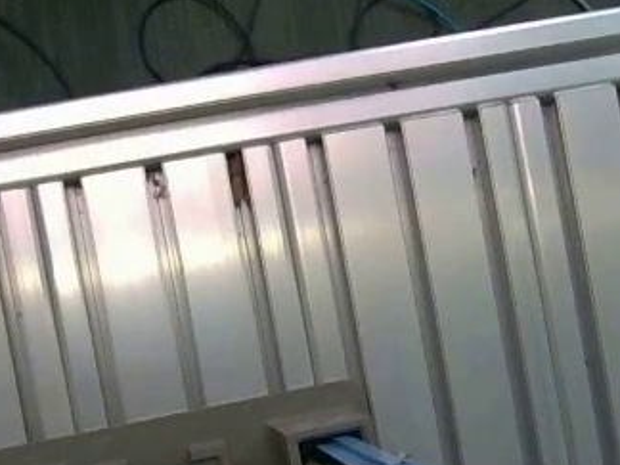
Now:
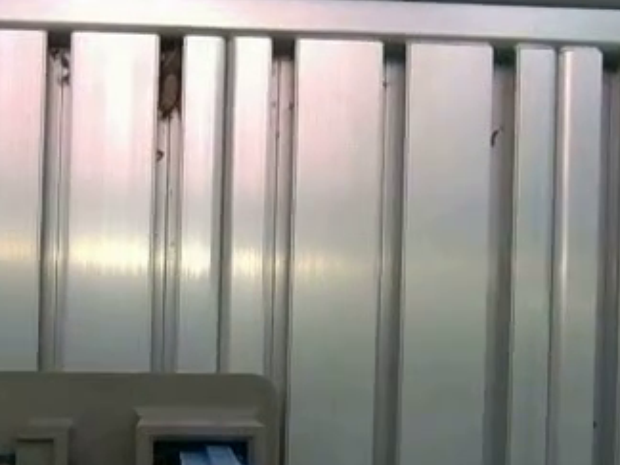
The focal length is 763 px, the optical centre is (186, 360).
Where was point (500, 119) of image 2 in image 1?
[476, 158]
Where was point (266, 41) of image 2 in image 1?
[301, 140]
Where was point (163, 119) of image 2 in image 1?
[237, 208]
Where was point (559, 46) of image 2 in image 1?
[507, 101]
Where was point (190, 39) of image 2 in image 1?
[246, 150]
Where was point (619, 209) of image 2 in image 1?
[572, 205]
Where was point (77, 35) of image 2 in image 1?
[166, 164]
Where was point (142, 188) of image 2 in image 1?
[234, 257]
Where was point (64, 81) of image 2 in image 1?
[159, 196]
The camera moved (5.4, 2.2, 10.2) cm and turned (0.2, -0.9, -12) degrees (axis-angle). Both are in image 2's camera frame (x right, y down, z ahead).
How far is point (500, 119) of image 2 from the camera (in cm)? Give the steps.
Same point in image 1: (476, 158)
Lens distortion: small
With the camera's turn undone = (476, 158) rotated by (-0.2, 0.9, 12) degrees = (525, 226)
Shift in y = 226 − 119 = 107 px
Pixels from centre = 226 − 360 = -134 px
Depth = (focal length × move down − pixels from centre × move ahead) ÷ shift = (763 × 2.2 − (-134) × 10.2) ÷ 107 = (1678.6 − (-1366.8)) ÷ 107 = 3045.4 ÷ 107 = 28.5 cm
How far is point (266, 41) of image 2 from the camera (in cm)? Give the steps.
Same point in image 1: (301, 140)
Lens distortion: small
With the camera's turn undone = (301, 140) rotated by (-0.2, 0.9, 12) degrees = (356, 172)
Shift in y = 172 − 41 = 131 px
Pixels from centre = 172 − 360 = -188 px
Depth = (focal length × move down − pixels from centre × move ahead) ÷ shift = (763 × 2.2 − (-188) × 10.2) ÷ 131 = (1678.6 − (-1917.6)) ÷ 131 = 3596.2 ÷ 131 = 27.5 cm
